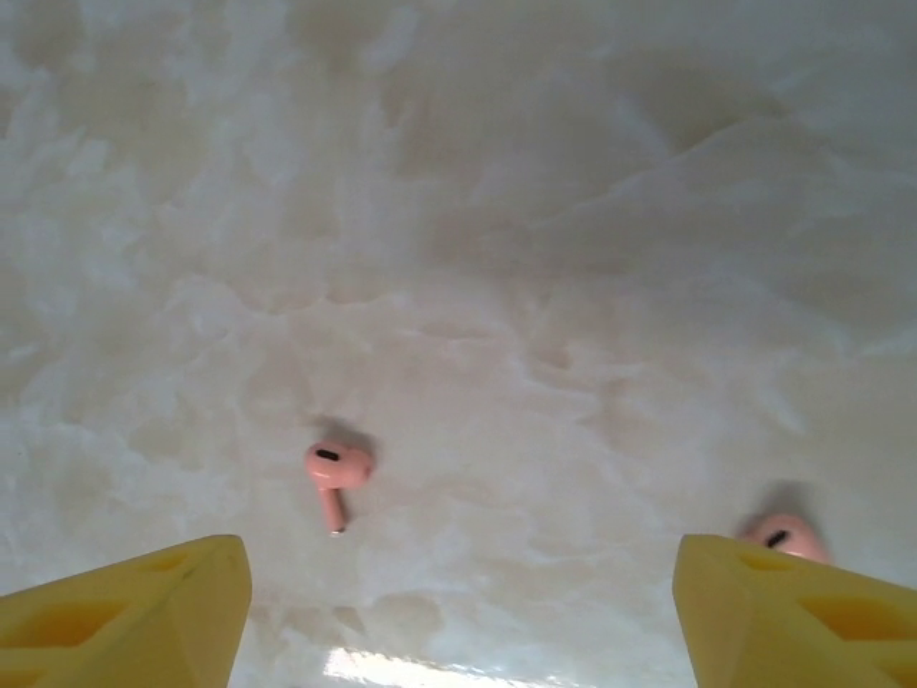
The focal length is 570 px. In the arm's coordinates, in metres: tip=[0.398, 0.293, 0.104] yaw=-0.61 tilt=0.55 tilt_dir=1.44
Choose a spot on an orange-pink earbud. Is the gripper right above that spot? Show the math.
Orange-pink earbud: at (338, 466)
Spot straight below the gripper: (538, 469)
Gap right in the image ≈ -0.065 m
Gap up in the image ≈ 0.000 m
Image right, in the arm's axes = (cos(yaw), sin(yaw)) = (cos(-0.61), sin(-0.61)) = (0.820, -0.573)
Image up, in the arm's axes = (-sin(yaw), cos(yaw)) = (0.573, 0.820)
Move = gap right × image right + gap up × image up = -0.065 × (0.820, -0.573) + 0.000 × (0.573, 0.820) = (-0.053, 0.037) m
Goal = tip + move = (0.398, 0.293) + (-0.053, 0.037) = (0.345, 0.330) m
Distance to move = √((-0.053)² + 0.037²) = 0.065 m
Lined up (within 0.02 m)? 0.065 ≥ 0.02, so no
